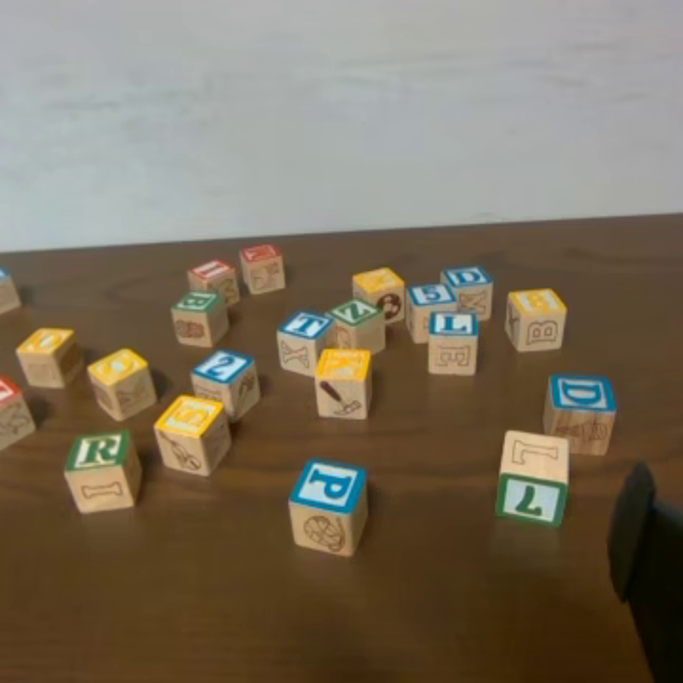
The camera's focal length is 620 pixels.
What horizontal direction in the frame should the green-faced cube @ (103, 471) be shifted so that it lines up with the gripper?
right
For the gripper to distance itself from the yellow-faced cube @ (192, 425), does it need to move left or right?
right
